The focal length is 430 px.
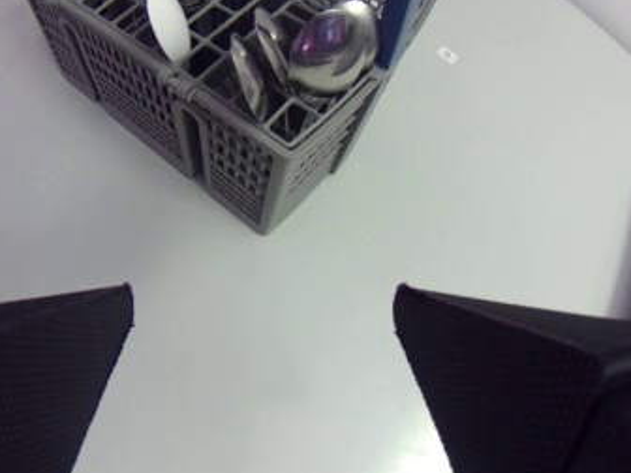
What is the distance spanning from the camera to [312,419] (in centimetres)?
24.2

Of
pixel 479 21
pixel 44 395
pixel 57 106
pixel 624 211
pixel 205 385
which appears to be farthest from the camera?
pixel 479 21

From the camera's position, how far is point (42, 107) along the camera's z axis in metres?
0.265

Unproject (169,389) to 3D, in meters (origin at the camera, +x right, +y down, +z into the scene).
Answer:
(-0.083, 0.093, 0.231)

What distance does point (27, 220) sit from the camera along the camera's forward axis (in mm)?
241

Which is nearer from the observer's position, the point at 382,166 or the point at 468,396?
the point at 468,396

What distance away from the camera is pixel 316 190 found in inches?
11.27

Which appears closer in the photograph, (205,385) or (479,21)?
(205,385)

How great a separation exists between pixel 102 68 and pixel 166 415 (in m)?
0.207

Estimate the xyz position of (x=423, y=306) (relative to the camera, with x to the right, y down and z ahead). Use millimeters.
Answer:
(24, 16, 94)

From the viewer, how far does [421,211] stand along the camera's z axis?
297 millimetres

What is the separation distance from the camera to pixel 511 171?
32.3cm

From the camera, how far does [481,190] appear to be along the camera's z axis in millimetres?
312

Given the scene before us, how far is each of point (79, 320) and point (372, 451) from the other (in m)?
0.222

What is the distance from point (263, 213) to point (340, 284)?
0.073 m

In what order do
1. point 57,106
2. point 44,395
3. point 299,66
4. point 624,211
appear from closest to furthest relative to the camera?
point 44,395
point 299,66
point 57,106
point 624,211

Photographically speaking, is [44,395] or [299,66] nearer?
[44,395]

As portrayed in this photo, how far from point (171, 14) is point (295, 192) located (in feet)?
0.383

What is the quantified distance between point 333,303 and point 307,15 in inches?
6.62

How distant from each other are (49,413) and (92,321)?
0.023 metres

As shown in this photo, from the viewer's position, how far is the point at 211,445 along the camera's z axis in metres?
0.226

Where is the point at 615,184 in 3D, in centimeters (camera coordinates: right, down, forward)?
(30.1, -4.1, 34.8)

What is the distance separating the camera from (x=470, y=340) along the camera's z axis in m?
0.076
